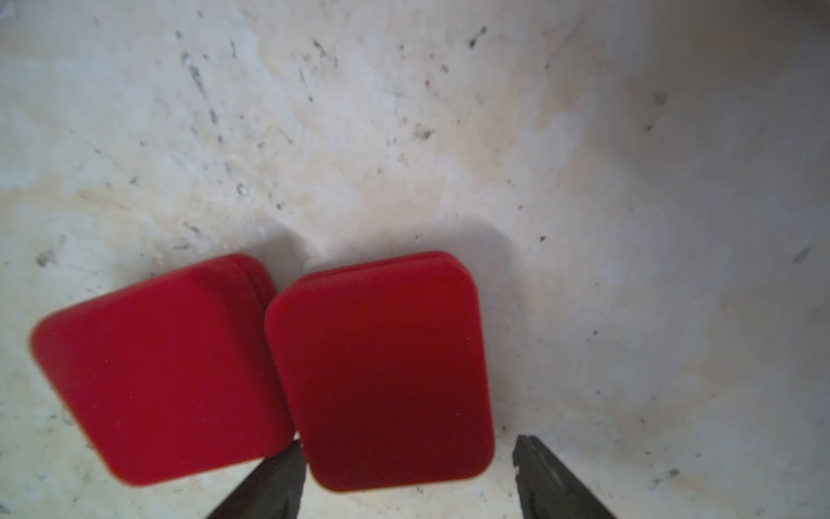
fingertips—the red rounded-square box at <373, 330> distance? 4.6 centimeters
